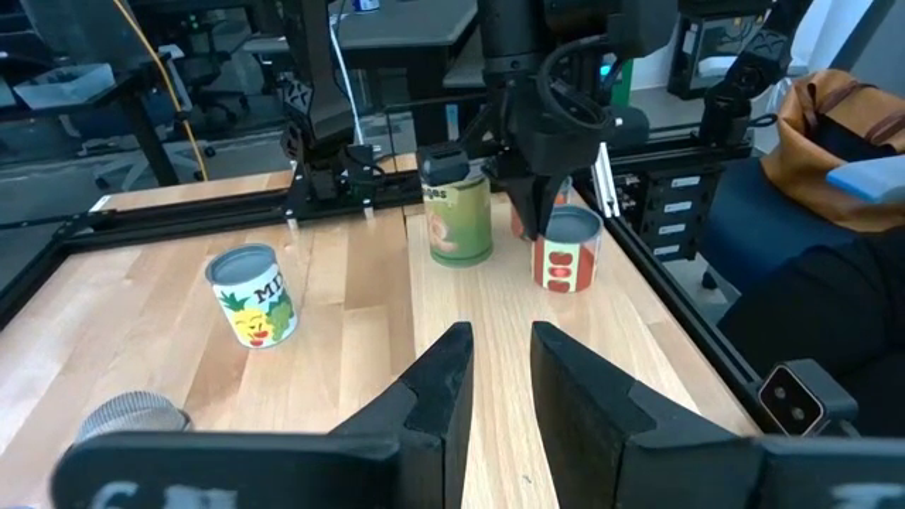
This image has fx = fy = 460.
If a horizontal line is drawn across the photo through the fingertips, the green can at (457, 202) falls above it.
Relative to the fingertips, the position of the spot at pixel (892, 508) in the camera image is lower.
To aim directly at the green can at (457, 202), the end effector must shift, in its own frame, down.
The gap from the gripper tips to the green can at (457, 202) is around 32 cm.
